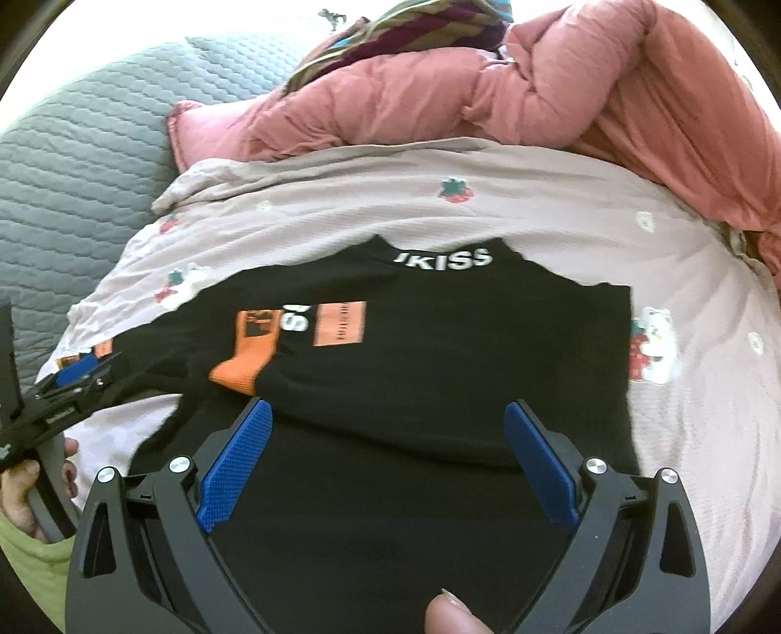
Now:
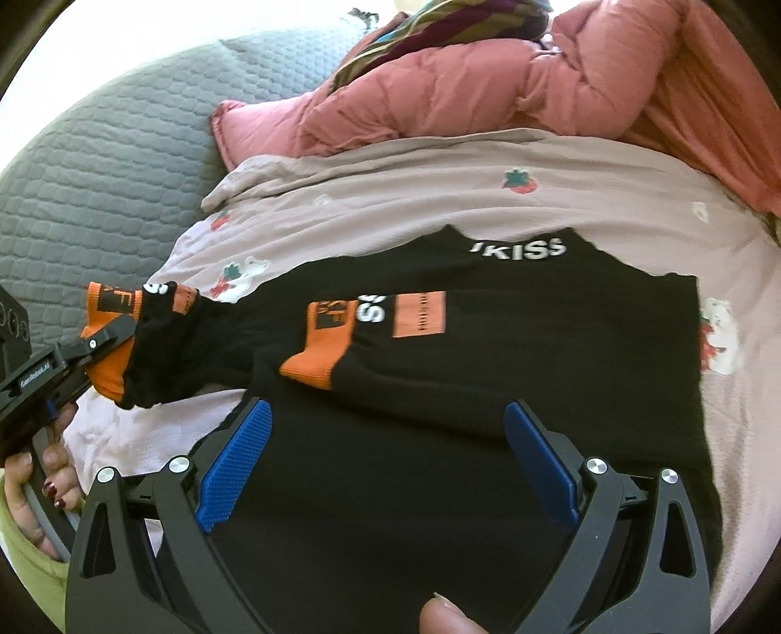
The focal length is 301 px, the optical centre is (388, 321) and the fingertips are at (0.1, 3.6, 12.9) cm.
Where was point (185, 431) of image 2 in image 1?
[130, 434]
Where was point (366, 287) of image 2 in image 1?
[291, 297]
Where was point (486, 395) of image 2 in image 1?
[395, 404]
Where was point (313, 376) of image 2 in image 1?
[238, 382]
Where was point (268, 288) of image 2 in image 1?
[203, 295]
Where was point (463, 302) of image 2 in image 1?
[382, 312]
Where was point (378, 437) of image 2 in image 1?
[294, 441]
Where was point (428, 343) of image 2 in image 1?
[344, 352]
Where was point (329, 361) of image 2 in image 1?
[253, 369]
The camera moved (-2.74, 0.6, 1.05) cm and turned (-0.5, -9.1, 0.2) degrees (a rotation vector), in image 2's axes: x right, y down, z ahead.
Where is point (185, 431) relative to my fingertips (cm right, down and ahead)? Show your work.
Match in image 1: (130, 434)
Lens distortion: too large to triangulate
Estimated depth ≈ 23.1 cm
Right of the camera ≈ -19.9 cm
Down from the camera ≈ 10.9 cm
From the fingertips = (right, down, depth) − fingertips = (-19.9, 10.9, 23.1) − (0.1, 3.6, 12.9) = (-20.0, 7.3, 10.2) cm
Between the fingers? no
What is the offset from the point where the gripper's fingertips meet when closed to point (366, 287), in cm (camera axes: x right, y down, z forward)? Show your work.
Match in image 1: (291, 297)
Lens distortion: too large to triangulate
Estimated depth ≈ 28.4 cm
Right of the camera = (x − centre x) × depth ÷ focal length = (366 − 388) × 28.4 ÷ 301 = -2.1 cm
Down from the camera = (y − centre y) × depth ÷ focal length = (287 − 321) × 28.4 ÷ 301 = -3.2 cm
From the fingertips = (right, down, depth) − fingertips = (-2.1, -3.2, 28.4) − (0.1, 3.6, 12.9) = (-2.2, -6.8, 15.5) cm
Between the fingers? no
